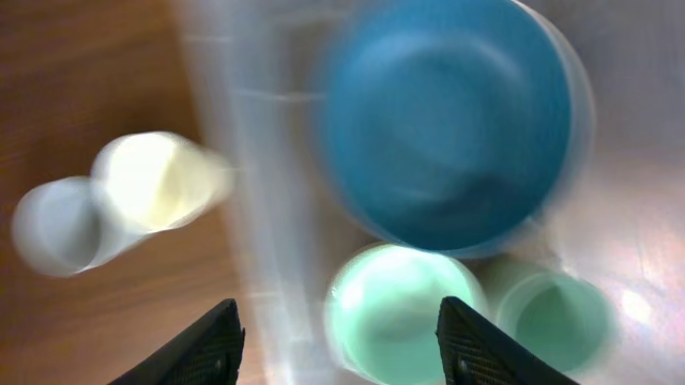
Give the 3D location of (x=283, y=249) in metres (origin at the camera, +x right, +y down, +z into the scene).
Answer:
(-0.062, 0.058, 0.358)

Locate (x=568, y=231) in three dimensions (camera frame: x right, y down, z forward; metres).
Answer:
(0.220, 0.037, 0.336)

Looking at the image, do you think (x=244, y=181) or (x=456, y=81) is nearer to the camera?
(x=456, y=81)

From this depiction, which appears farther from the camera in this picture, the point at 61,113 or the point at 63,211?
the point at 61,113

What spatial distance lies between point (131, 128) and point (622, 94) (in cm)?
48.6

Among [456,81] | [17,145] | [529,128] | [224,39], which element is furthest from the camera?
[17,145]

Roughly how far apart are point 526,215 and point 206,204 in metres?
0.295

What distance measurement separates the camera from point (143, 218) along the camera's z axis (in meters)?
0.292

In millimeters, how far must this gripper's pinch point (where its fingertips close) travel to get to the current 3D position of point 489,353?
42

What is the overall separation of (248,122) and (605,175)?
35.2cm

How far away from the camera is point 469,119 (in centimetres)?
30.9

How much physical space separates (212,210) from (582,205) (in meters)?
0.369

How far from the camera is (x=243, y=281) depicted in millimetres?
363

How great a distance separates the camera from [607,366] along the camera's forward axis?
34.5 centimetres

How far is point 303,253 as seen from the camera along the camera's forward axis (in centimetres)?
35.7

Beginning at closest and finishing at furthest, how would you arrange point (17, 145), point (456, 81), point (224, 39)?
point (456, 81) < point (224, 39) < point (17, 145)

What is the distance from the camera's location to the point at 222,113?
1.154 feet

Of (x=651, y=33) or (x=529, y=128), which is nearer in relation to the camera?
(x=529, y=128)

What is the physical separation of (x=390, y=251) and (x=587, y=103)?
0.239 metres

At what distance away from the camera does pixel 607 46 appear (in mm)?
322

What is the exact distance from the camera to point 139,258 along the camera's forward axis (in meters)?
0.368

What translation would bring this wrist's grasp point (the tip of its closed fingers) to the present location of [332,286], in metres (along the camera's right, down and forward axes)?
(-0.011, 0.062, 0.262)

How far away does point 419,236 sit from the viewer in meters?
0.270

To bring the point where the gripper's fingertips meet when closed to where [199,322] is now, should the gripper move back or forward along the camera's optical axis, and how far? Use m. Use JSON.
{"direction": "back", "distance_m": 0.017}

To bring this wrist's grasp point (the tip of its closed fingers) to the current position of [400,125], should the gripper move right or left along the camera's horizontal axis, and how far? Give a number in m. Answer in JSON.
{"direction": "right", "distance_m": 0.052}

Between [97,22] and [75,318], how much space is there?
12.45 inches

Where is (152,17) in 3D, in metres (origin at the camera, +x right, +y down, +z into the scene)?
(-0.194, -0.179, 0.349)
